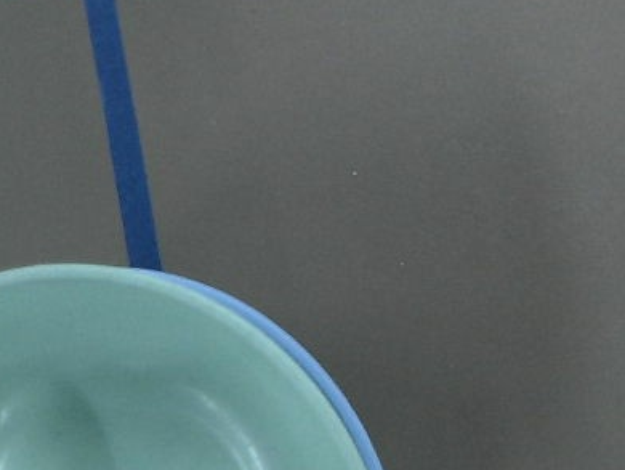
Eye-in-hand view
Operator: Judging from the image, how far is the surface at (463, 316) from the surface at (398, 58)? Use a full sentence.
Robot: The vector from the surface at (463, 316) to the surface at (398, 58) has a length of 7.9 centimetres.
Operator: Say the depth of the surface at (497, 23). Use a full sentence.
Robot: The surface at (497, 23) appears at a camera distance of 21.8 centimetres.
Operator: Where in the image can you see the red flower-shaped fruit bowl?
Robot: The camera can't see the red flower-shaped fruit bowl from here.
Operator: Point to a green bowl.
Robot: (80, 446)
